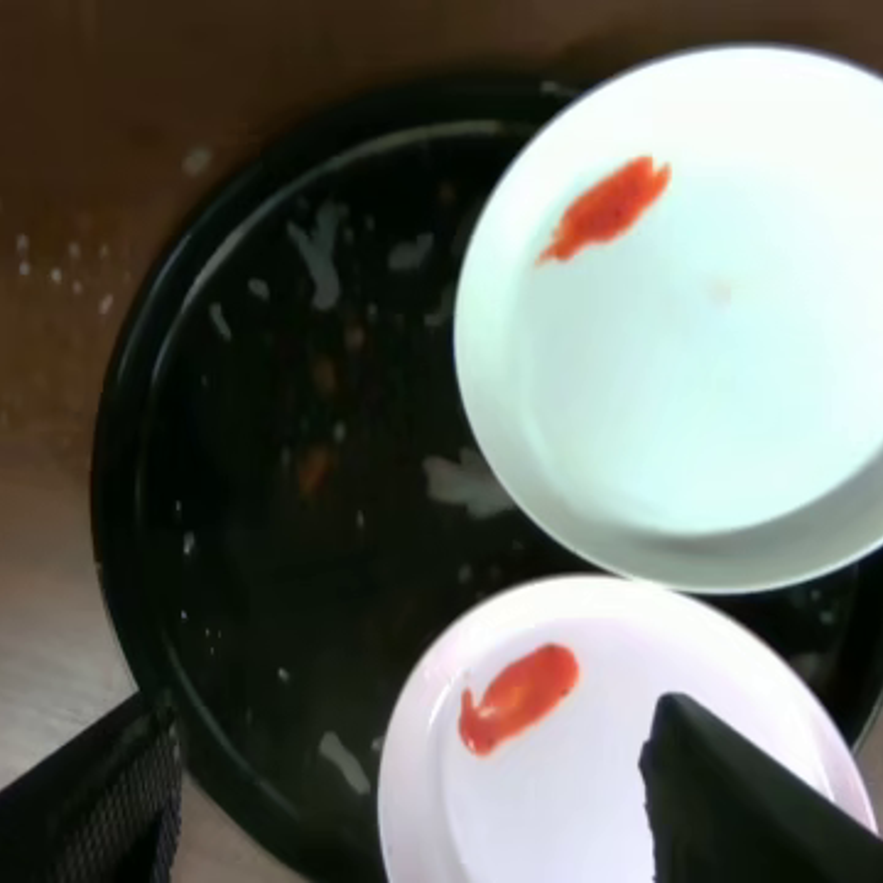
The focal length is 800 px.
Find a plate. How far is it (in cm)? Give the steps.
Pixel: (737, 356)
Opposite edges: (734, 47), (734, 592)
Apparent span = 592 − 47 = 545 px
Actual span ≈ 18.7 cm
Distance = focal length × actual span ÷ apparent span = 800 × 18.7 ÷ 545 = 27.4 cm
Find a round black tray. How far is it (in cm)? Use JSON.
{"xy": [288, 562], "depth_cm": 38.4}
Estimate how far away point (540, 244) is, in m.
0.321
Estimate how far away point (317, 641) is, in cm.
37.8
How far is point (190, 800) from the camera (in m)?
0.413
